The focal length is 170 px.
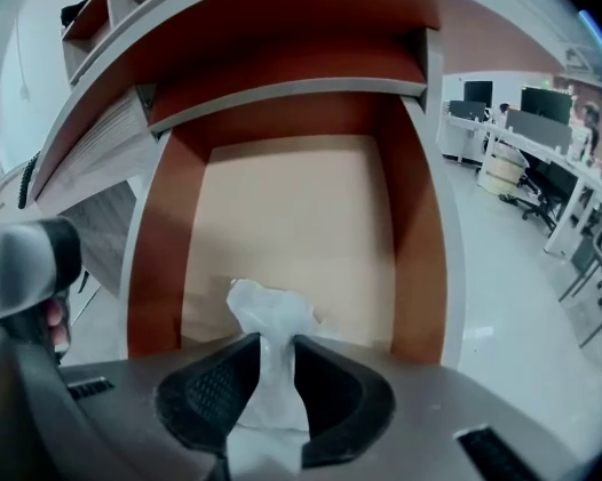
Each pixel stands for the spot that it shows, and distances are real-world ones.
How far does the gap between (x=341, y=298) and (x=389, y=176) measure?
0.11m

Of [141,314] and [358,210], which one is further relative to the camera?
[358,210]

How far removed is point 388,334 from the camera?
0.12 meters

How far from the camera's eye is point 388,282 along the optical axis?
0.13 meters

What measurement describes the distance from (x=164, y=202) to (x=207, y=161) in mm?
77

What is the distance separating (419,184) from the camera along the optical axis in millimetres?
93

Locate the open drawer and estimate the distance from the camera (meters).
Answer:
(155, 269), 0.101 meters

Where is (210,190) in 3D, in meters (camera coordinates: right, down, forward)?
(-0.090, -0.052, 0.154)

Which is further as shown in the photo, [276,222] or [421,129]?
[276,222]

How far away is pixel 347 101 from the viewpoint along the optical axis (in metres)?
0.13

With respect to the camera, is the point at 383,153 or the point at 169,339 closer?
the point at 169,339

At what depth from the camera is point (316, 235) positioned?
0.14 metres

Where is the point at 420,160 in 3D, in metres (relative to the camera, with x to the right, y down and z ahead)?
(0.071, -0.047, 0.088)

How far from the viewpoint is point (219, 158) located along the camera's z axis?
6.45 inches

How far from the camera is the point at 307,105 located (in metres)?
0.13

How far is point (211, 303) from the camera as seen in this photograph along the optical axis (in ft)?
0.42

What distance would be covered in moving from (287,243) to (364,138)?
132 mm

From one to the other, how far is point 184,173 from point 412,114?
0.598ft
